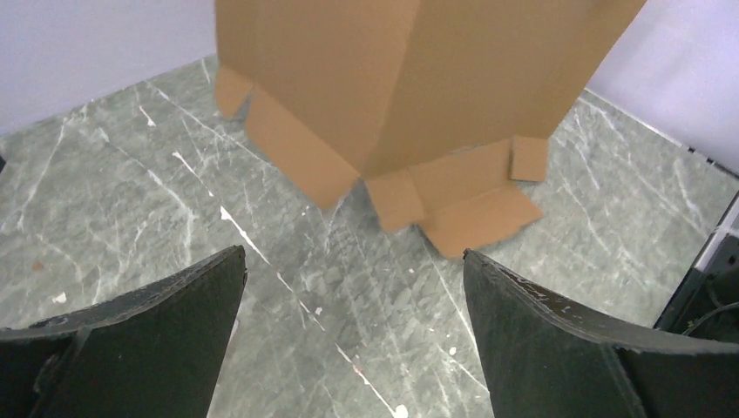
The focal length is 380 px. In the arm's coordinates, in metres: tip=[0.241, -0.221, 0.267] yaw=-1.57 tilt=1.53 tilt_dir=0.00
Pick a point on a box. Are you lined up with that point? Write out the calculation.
Box: at (468, 102)
Going straight down, the gripper lands at: (338, 390)
Error right in the picture ≈ 0.114 m
Error up in the picture ≈ 0.243 m
Picture right, in the arm's axes = (cos(yaw), sin(yaw)) = (cos(-1.57), sin(-1.57)) = (0.001, -1.000)
Picture up, in the arm's axes = (-sin(yaw), cos(yaw)) = (1.000, 0.001)
Move = error right × picture right + error up × picture up = 0.114 × (0.001, -1.000) + 0.243 × (1.000, 0.001) = (0.243, -0.114) m
Goal = tip + move = (0.241, -0.221) + (0.243, -0.114) = (0.484, -0.335) m
Length of the move = √(0.243² + (-0.114)²) = 0.268 m
Lined up (within 0.02 m)? 0.268 ≥ 0.02, so no
